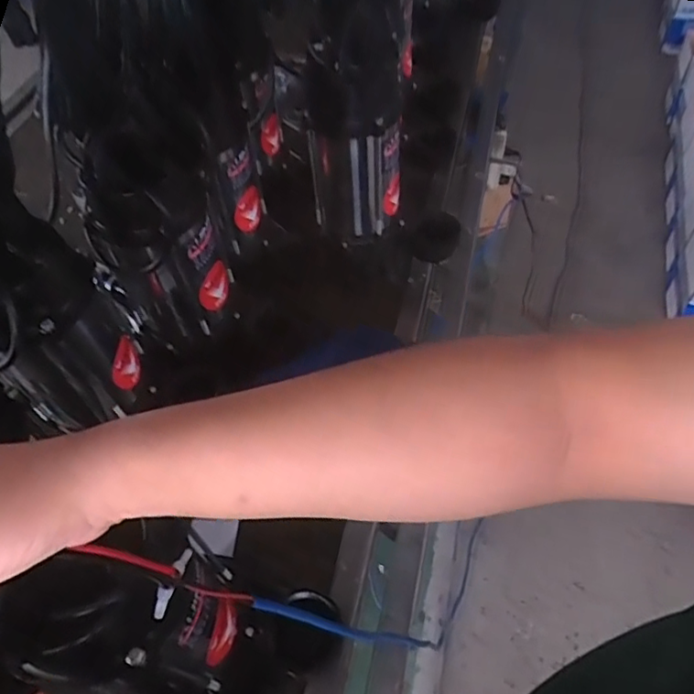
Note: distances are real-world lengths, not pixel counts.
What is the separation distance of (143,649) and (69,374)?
34.7cm

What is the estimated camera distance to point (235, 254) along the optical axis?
82.7cm

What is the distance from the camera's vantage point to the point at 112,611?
35.3 cm

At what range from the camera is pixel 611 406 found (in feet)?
0.972

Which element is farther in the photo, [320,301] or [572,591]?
[572,591]

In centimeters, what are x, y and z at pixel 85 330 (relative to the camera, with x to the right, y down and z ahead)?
(-27.5, -1.7, 61.1)

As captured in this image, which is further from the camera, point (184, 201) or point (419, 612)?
point (419, 612)

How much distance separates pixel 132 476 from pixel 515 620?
1.323 metres

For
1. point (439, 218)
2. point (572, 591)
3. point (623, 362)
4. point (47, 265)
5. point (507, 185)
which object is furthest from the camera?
point (507, 185)

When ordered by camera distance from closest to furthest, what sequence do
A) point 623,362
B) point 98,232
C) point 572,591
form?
point 623,362
point 98,232
point 572,591

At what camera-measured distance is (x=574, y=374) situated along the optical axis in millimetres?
308

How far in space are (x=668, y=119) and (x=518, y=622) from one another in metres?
1.962

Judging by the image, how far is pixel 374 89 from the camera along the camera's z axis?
0.740 meters

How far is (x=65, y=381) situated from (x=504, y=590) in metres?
1.139

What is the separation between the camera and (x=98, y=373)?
64.3cm

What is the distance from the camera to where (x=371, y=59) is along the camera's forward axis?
2.366 feet

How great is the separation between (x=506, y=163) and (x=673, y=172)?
932 millimetres

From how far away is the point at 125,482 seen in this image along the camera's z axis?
0.275 meters

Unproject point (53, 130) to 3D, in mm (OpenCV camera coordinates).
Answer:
(-304, -224, 602)

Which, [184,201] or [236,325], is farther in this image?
[236,325]

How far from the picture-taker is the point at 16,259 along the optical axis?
53.9cm

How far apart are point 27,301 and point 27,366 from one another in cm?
10.9

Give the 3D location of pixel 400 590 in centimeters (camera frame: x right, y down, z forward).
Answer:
(6.1, 27.5, 65.6)
